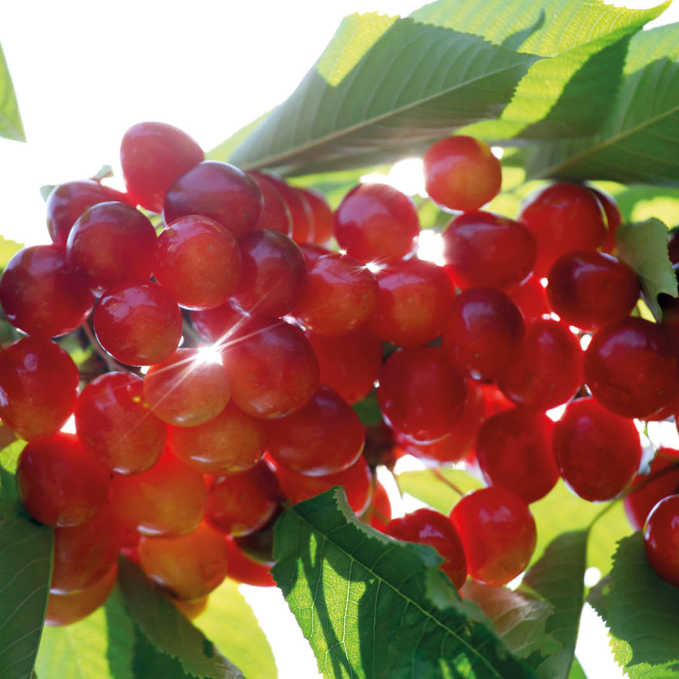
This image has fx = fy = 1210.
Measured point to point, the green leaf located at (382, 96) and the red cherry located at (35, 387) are 4.6 inches apart.
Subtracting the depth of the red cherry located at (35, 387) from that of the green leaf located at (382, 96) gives 1.9 inches.
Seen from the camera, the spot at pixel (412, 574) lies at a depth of 10.0 inches.
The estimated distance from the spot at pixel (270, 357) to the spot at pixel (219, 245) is 1.1 inches.
